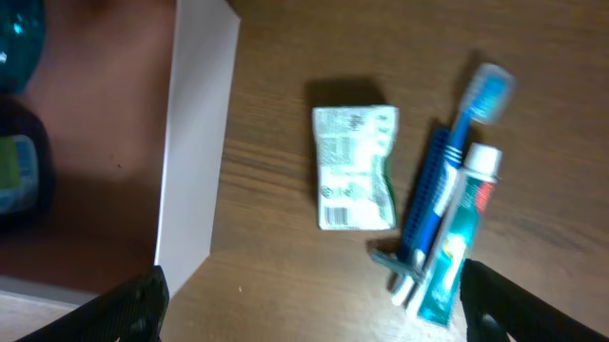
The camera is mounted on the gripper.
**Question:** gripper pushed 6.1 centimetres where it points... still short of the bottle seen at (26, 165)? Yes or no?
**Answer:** yes

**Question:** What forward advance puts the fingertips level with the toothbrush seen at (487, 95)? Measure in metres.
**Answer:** about 0.146 metres

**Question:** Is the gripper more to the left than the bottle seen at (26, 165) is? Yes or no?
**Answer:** no

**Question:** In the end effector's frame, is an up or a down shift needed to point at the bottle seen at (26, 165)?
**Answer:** down

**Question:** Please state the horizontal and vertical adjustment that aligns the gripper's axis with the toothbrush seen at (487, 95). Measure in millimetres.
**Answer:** right: 129 millimetres, up: 30 millimetres

